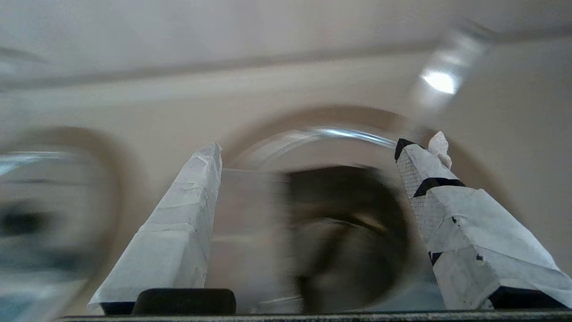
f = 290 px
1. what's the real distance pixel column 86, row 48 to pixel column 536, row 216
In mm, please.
Roughly 511mm in a straight line.
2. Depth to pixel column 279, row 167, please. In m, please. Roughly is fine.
Close to 0.30m.
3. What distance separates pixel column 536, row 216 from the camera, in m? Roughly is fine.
The camera is 0.25m from pixel column 536, row 216.
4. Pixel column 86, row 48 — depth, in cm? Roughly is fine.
About 35cm.
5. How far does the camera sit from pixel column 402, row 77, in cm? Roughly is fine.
About 35cm.
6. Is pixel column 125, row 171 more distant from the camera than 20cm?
yes
